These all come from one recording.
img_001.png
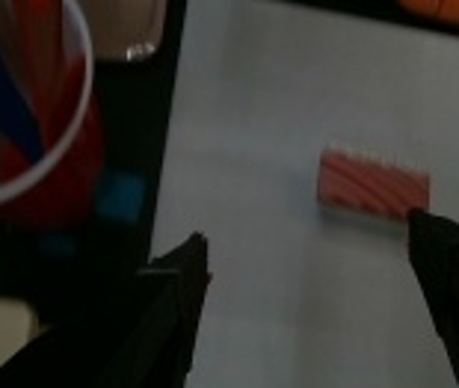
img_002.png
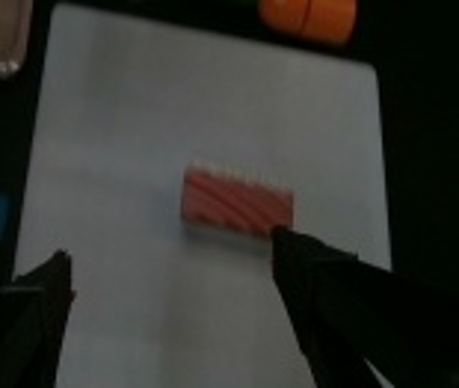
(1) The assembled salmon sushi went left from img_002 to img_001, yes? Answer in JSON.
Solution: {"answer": "no"}
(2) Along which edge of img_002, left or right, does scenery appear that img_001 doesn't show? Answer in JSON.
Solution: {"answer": "right"}
